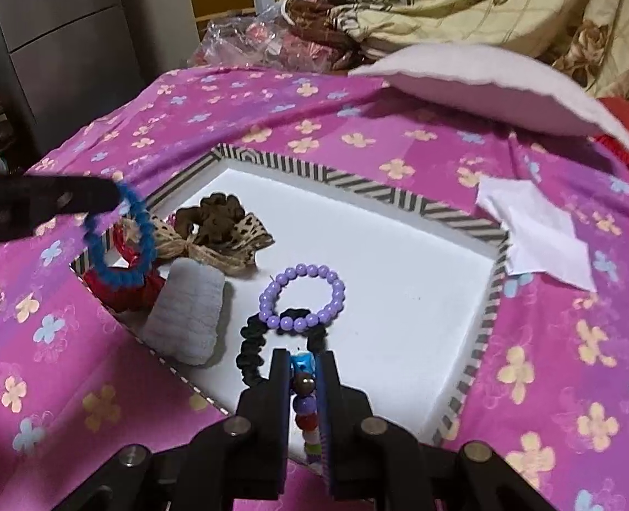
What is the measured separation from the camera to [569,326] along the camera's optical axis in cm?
22.1

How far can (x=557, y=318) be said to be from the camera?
0.751 ft

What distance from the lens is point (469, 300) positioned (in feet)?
0.81

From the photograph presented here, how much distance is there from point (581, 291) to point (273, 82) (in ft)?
2.20

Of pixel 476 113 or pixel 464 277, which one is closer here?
pixel 464 277

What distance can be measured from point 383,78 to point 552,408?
45.0 cm

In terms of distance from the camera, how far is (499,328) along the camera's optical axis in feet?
0.75

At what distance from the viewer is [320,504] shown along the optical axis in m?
0.16

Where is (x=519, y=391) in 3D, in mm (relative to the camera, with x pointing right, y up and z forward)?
(145, -92, 190)

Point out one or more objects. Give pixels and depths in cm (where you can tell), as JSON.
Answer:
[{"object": "purple bracelet", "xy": [304, 297]}, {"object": "grey scrunchie", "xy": [191, 318], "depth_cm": 21.1}, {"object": "blue bracelet", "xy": [124, 241]}]

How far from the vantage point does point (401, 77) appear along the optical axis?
0.41 meters

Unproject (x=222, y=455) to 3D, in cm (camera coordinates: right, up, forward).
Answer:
(-2.0, -4.5, 6.4)

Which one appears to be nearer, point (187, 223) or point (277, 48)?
point (187, 223)

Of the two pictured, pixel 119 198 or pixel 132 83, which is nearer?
pixel 119 198

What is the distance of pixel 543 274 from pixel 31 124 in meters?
1.52

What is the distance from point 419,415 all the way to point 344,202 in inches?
8.49

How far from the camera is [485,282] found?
25.8 centimetres

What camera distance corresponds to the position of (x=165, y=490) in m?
0.06
